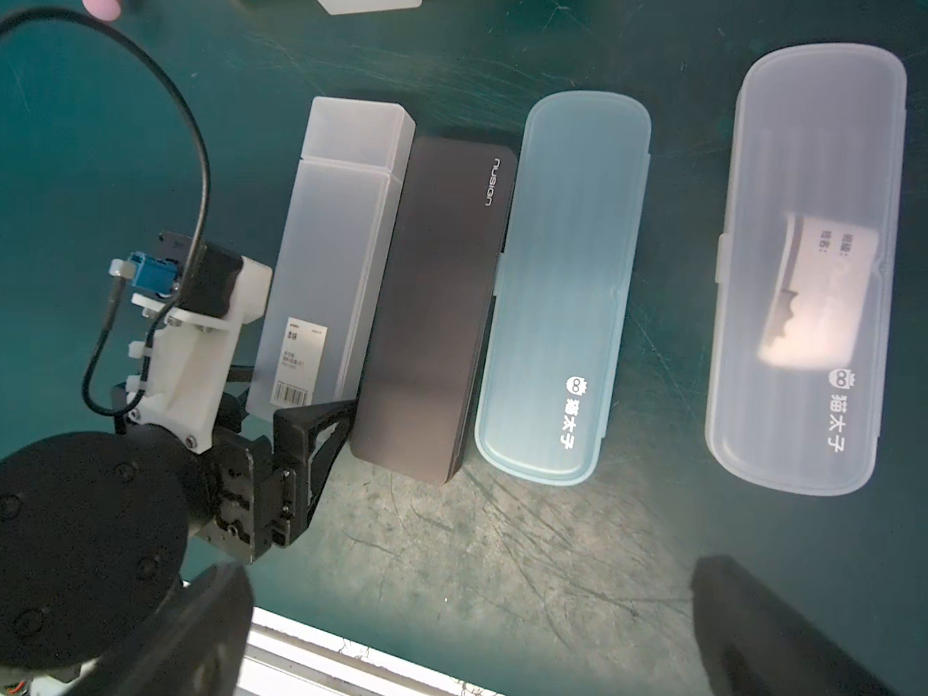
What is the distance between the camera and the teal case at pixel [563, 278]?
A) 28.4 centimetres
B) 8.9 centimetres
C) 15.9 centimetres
A
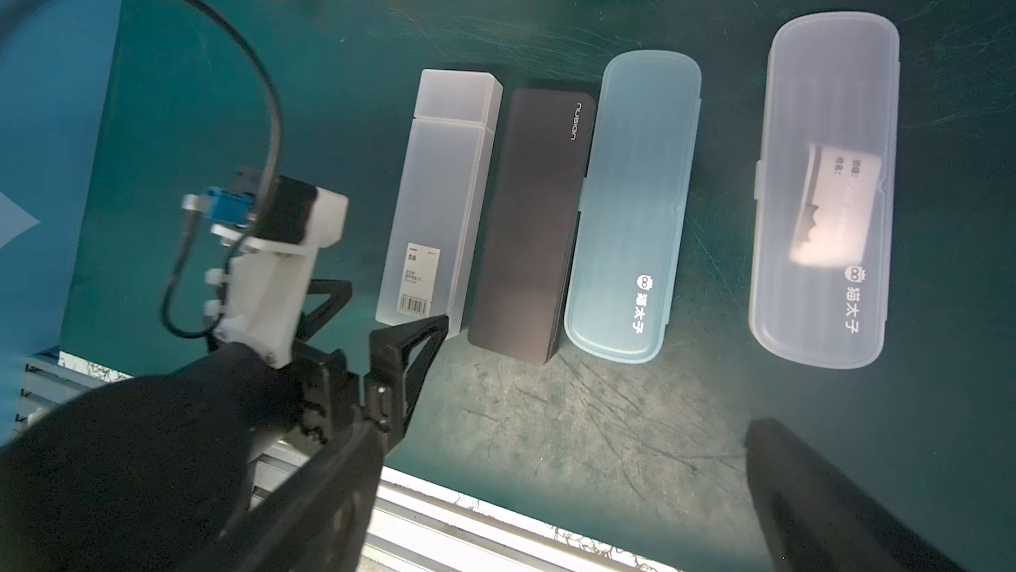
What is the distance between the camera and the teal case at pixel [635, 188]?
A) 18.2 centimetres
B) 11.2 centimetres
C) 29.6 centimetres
C
